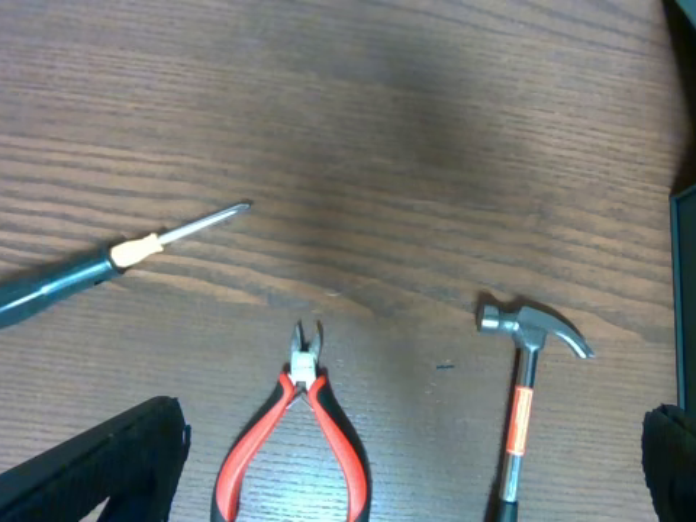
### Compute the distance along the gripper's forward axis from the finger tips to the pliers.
roughly 12.5 cm

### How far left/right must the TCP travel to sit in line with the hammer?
6.5 cm right

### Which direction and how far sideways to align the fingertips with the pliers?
6.0 cm left

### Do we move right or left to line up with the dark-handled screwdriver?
left

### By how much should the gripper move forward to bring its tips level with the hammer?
roughly 15.1 cm

